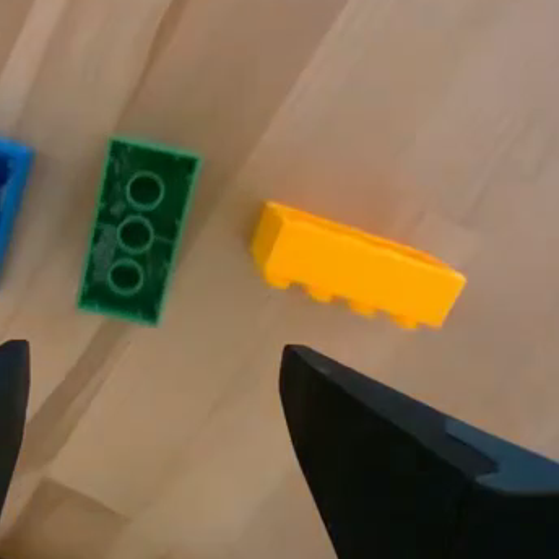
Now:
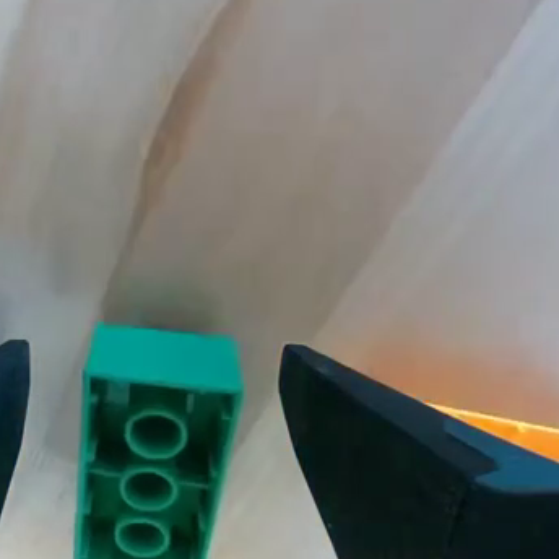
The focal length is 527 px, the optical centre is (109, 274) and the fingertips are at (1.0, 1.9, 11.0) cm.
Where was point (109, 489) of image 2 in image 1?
[108, 242]
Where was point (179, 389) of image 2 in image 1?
[163, 153]
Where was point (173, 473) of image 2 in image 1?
[152, 225]
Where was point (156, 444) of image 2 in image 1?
[143, 201]
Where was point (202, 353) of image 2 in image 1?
[179, 144]
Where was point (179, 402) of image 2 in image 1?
[162, 166]
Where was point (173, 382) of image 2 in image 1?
[160, 148]
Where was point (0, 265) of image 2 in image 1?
[56, 92]
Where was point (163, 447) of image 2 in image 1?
[147, 203]
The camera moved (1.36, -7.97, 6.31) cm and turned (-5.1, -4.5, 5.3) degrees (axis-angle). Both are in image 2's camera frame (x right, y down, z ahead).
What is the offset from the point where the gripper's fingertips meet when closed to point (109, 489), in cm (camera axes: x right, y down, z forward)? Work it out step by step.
Match in image 1: (108, 242)
Lens distortion: small
With the camera's turn undone = (108, 242) rotated by (5.1, 4.5, -5.3) degrees = (144, 193)
Disparity in y = 193 − 489 = -296 px
Pixels from centre = 193 − 274 = -81 px
Depth = (focal length × move down − pixels from centre × move ahead) ÷ disparity = (527 × (-7.97) − (-81) × 6.31) ÷ (-296) = (-4200.19 − (-511.11)) ÷ (-296) = -3689.08 ÷ (-296) = 12.5 cm
Right of the camera = (x − centre x) × depth ÷ focal length = (109 − 109) × 12.5 ÷ 527 = 0.0 cm
Down from the camera = (y − centre y) × depth ÷ focal length = (489 − 274) × 12.5 ÷ 527 = 5.1 cm
Offset = (right, down, depth) − fingertips = (0.0, 5.1, 12.5) − (1.0, 1.9, 11.0) = (-1.0, 3.2, 1.5) cm
Is that point where the fingertips would close? no
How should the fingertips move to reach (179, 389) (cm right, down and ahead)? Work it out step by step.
Match in image 1: (163, 153)
Lens distortion: small
With the camera's turn undone = (163, 153) rotated by (5.1, 4.5, -5.3) degrees = (193, 94)
Disparity in y = 94 − 389 = -295 px
Pixels from centre = 94 − 274 = -180 px
Depth = (focal length × move down − pixels from centre × move ahead) ÷ disparity = (527 × (-7.97) − (-180) × 6.31) ÷ (-295) = (-4200.19 − (-1135.8)) ÷ (-295) = -3064.39 ÷ (-295) = 10.4 cm
Right of the camera = (x − centre x) × depth ÷ focal length = (179 − 109) × 10.4 ÷ 527 = 1.4 cm
Down from the camera = (y − centre y) × depth ÷ focal length = (389 − 274) × 10.4 ÷ 527 = 2.3 cm
Offset = (right, down, depth) − fingertips = (1.4, 2.3, 10.4) − (1.0, 1.9, 11.0) = (0.4, 0.4, -0.6) cm
Is that point where the fingertips would close? yes
